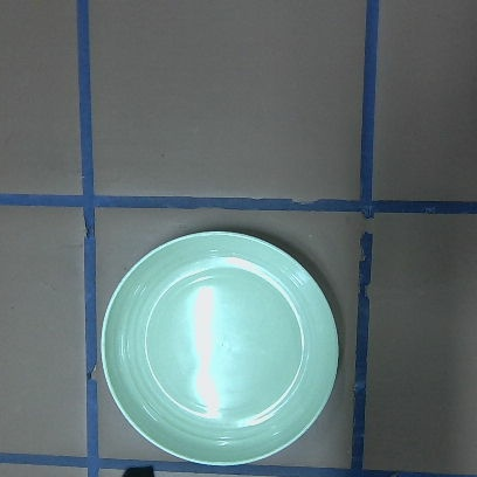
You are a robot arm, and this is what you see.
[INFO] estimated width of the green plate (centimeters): 21
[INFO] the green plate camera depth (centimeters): 48
